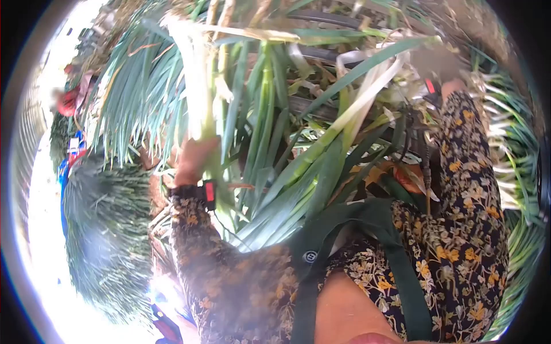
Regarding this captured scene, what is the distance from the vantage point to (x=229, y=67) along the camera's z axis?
416 millimetres

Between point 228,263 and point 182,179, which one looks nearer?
point 228,263

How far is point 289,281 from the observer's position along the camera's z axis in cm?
21.4

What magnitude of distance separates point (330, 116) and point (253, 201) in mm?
295

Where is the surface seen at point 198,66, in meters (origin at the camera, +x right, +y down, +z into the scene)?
(-0.179, -0.236, 0.291)

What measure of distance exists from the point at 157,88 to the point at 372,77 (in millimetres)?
738

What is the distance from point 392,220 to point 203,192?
376mm

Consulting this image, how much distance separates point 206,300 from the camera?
0.200 metres

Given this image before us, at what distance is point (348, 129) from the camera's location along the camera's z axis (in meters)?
0.377

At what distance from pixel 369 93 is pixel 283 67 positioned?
255 mm

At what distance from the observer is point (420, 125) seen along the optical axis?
322 mm

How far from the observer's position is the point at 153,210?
3.544ft

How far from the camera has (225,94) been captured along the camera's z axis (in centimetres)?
41.8

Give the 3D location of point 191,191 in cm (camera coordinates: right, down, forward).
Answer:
(-19.5, 3.1, 34.4)

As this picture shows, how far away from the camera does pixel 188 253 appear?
285mm

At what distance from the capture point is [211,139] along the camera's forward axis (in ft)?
1.186

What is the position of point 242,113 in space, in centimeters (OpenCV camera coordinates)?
(-12.1, -19.3, 50.4)

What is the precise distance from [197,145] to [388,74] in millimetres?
470

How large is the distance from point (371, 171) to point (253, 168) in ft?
1.195
